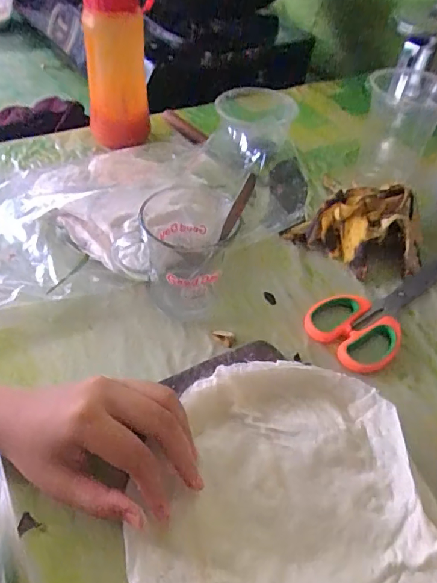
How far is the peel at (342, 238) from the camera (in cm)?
47.8
